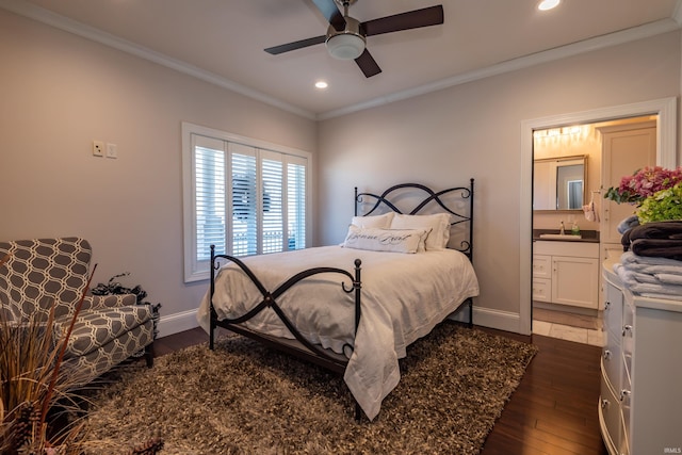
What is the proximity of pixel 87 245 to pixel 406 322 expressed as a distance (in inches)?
101

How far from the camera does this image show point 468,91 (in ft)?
11.2

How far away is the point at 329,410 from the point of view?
1.86 metres

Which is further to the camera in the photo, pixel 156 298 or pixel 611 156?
pixel 611 156

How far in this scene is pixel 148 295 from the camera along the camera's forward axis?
299 centimetres

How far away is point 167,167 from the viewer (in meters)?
3.11

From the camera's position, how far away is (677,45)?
244 cm

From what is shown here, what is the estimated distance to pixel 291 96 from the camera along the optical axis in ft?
13.2

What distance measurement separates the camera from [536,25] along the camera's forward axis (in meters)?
2.50

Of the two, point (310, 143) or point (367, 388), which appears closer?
point (367, 388)

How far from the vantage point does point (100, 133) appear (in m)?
2.68

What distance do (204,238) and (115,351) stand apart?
1559 mm

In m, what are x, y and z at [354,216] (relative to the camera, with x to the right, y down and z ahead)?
(0.18, -0.15, 4.27)

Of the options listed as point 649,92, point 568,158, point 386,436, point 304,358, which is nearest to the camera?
point 386,436

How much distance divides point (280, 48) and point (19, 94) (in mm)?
1980

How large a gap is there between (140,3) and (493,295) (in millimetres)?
4047

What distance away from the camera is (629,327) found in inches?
48.3

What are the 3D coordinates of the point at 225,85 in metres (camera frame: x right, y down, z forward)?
(-1.34, -1.64, 3.56)

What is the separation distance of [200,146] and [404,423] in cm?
318

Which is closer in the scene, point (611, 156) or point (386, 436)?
point (386, 436)

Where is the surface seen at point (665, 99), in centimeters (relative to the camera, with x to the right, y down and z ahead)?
(259, -102, 246)

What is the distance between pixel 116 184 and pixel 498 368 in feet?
11.7

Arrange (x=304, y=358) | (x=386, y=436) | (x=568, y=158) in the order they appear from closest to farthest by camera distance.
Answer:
(x=386, y=436) < (x=304, y=358) < (x=568, y=158)
